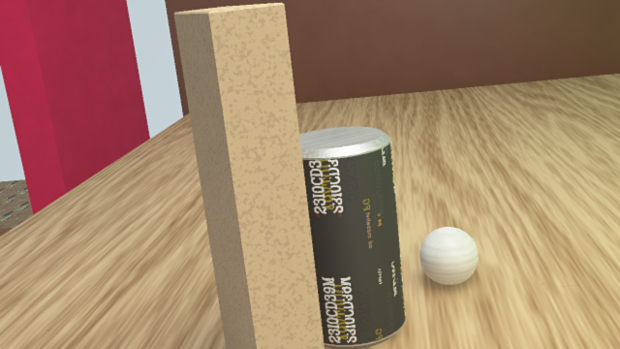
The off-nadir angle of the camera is 75 deg.
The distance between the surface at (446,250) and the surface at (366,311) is 0.088 m.
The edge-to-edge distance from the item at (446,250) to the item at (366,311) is 0.034 m.
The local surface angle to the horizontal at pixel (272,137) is 90 deg.
